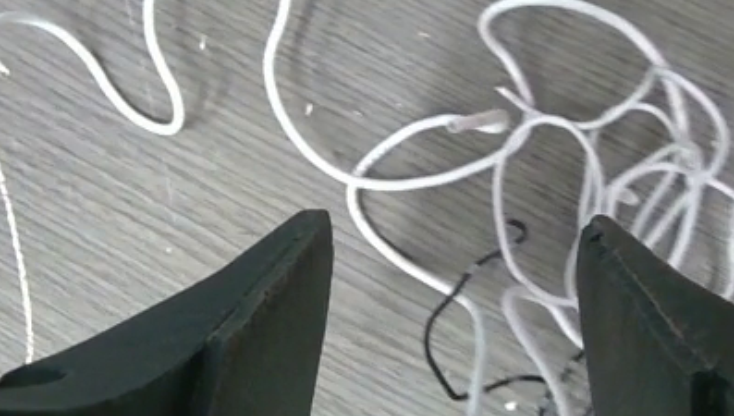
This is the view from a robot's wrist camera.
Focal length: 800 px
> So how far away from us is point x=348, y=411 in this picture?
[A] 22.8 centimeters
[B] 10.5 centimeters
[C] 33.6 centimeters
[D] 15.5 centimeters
A
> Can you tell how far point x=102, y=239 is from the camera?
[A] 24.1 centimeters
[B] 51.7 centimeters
A
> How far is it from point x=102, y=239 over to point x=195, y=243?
2.9 centimeters
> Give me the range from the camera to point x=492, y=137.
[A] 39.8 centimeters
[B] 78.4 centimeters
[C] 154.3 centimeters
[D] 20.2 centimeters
D
